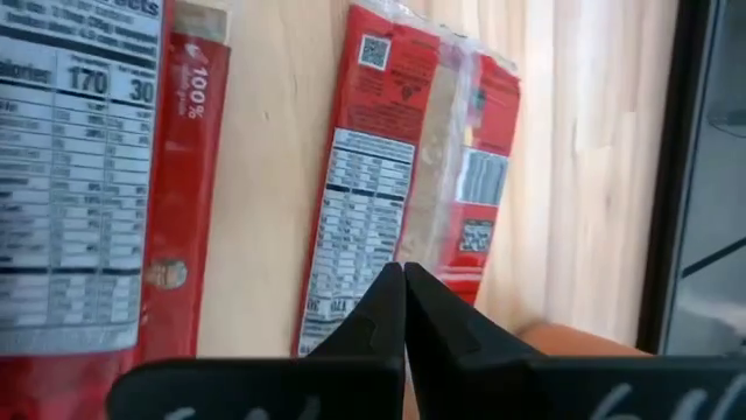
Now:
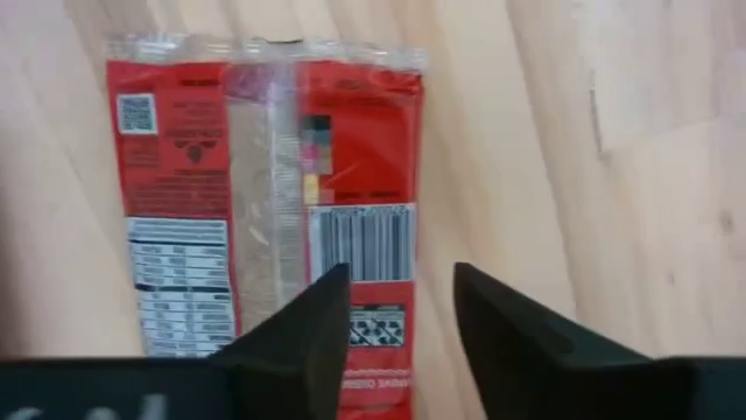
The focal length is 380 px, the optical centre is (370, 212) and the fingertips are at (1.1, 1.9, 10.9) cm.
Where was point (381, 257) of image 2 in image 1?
[490, 188]
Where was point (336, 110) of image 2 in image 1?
[489, 88]
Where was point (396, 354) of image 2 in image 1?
[481, 257]
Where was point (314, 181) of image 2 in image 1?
[470, 130]
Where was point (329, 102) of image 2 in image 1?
[487, 82]
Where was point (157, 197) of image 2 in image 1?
[372, 118]
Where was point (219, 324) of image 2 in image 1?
[389, 226]
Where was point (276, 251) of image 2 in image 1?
[446, 173]
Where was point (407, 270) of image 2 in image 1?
[499, 199]
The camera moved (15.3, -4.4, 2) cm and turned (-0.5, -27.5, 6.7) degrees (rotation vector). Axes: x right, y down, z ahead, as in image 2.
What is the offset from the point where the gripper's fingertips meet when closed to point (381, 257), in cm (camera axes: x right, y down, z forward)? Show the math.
In image 1: (490, 188)
Lens distortion: small
Without the rotation = (490, 188) rotated by (0.5, 27.5, -6.7) degrees = (744, 144)
Parallax in x = 744 − 381 = 363 px
Pixels from centre = 744 − 370 = 374 px
Depth = (focal length × move right − pixels from centre × move ahead) ÷ parallax = (380 × 15.3 − 374 × 2) ÷ 363 = (5814 − 748) ÷ 363 = 5066 ÷ 363 = 14.0 cm
Right of the camera = (x − centre x) × depth ÷ focal length = (381 − 370) × 14.0 ÷ 380 = 0.4 cm
Down from the camera = (y − centre y) × depth ÷ focal length = (257 − 212) × 14.0 ÷ 380 = 1.7 cm
Offset = (right, down, depth) − fingertips = (0.4, 1.7, 14.0) − (1.1, 1.9, 10.9) = (-0.7, -0.2, 3.1) cm
Would the fingertips close on that exact spot? no
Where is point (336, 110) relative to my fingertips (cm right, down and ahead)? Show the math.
In image 1: (489, 88)
Lens distortion: small
Without the rotation = (489, 88) rotated by (0.5, 27.5, -6.7) degrees = (724, 12)
Parallax in x = 724 − 336 = 388 px
Pixels from centre = 724 − 370 = 354 px
Depth = (focal length × move right − pixels from centre × move ahead) ÷ parallax = (380 × 15.3 − 354 × 2) ÷ 388 = (5814 − 708) ÷ 388 = 5106 ÷ 388 = 13.2 cm
Right of the camera = (x − centre x) × depth ÷ focal length = (336 − 370) × 13.2 ÷ 380 = -1.2 cm
Down from the camera = (y − centre y) × depth ÷ focal length = (110 − 212) × 13.2 ÷ 380 = -3.5 cm
Offset = (right, down, depth) − fingertips = (-1.2, -3.5, 13.2) − (1.1, 1.9, 10.9) = (-2.3, -5.4, 2.3) cm
Would the fingertips close on that exact spot? no
